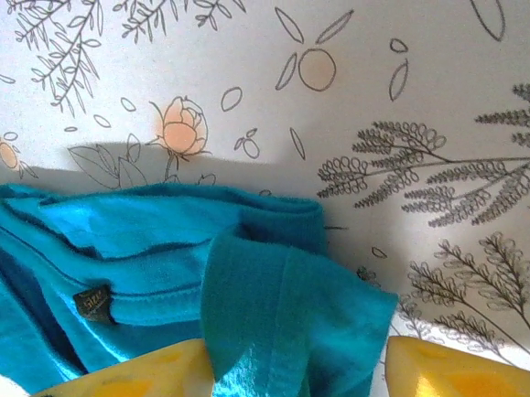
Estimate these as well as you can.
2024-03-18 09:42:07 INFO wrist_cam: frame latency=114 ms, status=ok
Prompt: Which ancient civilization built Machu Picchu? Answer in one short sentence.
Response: Machu Picchu was built by the Inca.

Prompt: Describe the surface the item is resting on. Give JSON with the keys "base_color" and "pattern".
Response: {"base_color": "white", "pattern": "line-drawn leaves and flowers with some peach-colored accents"}

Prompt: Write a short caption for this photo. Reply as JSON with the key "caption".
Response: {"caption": "Teal fabric with a small dark tag lying on a botanical-print surface"}

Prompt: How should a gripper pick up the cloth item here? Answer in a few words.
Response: Pinch a fold and lift gently.

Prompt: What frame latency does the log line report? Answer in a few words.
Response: 114 ms

Prompt: Quick one: depth of the little dark label at 92,303? Round it. Don't use digits.
Response: thirteen centimetres

